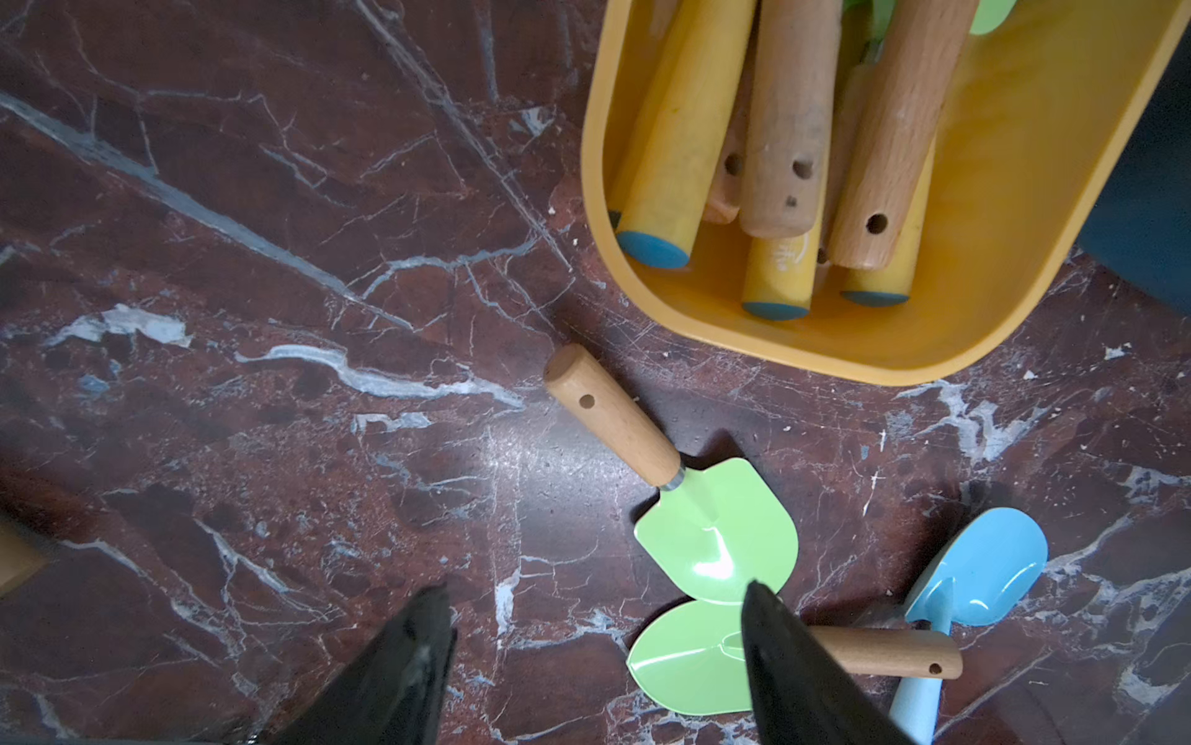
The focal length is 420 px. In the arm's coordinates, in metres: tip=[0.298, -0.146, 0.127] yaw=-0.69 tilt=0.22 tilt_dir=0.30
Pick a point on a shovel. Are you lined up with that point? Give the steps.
Shovel: at (717, 534)
Where the gripper would land: (565, 408)
Offset right in the picture ≈ 0.081 m
Offset up in the picture ≈ -0.070 m
Picture right, in the arm's axes = (cos(yaw), sin(yaw)) = (cos(-0.69), sin(-0.69)) = (0.771, -0.637)
Picture up, in the arm's axes = (-sin(yaw), cos(yaw)) = (0.637, 0.771)
Move = offset right × picture right + offset up × picture up = 0.081 × (0.771, -0.637) + (-0.070) × (0.637, 0.771) = (0.018, -0.106) m
Goal = tip + move = (0.298, -0.146) + (0.018, -0.106) = (0.316, -0.252) m
Distance to move = √(0.018² + (-0.106)²) = 0.108 m
Lined up (within 0.02 m)? 0.108 ≥ 0.02, so no
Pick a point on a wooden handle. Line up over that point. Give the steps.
Wooden handle: at (580, 383)
Where the gripper would land: (565, 408)
Offset right in the picture ≈ 0.004 m
Offset up in the picture ≈ 0.023 m
Picture right, in the arm's axes = (cos(yaw), sin(yaw)) = (cos(-0.69), sin(-0.69)) = (0.771, -0.637)
Picture up, in the arm's axes = (-sin(yaw), cos(yaw)) = (0.637, 0.771)
Move = offset right × picture right + offset up × picture up = 0.004 × (0.771, -0.637) + 0.023 × (0.637, 0.771) = (0.018, 0.015) m
Goal = tip + move = (0.298, -0.146) + (0.018, 0.015) = (0.316, -0.131) m
Distance to move = √(0.018² + 0.015²) = 0.023 m
Lined up before the move (within 0.02 m)? 0.023 ≥ 0.02, so no
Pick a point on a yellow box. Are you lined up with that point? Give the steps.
Yellow box: at (1052, 86)
Where the gripper would land: (565, 408)
Offset right in the picture ≈ 0.174 m
Offset up in the picture ≈ 0.123 m
Picture right, in the arm's axes = (cos(yaw), sin(yaw)) = (cos(-0.69), sin(-0.69)) = (0.771, -0.637)
Picture up, in the arm's axes = (-sin(yaw), cos(yaw)) = (0.637, 0.771)
Move = offset right × picture right + offset up × picture up = 0.174 × (0.771, -0.637) + 0.123 × (0.637, 0.771) = (0.213, -0.016) m
Goal = tip + move = (0.298, -0.146) + (0.213, -0.016) = (0.511, -0.162) m
Distance to move = √(0.213² + (-0.016)²) = 0.214 m
Lined up (within 0.02 m)? 0.214 ≥ 0.02, so no
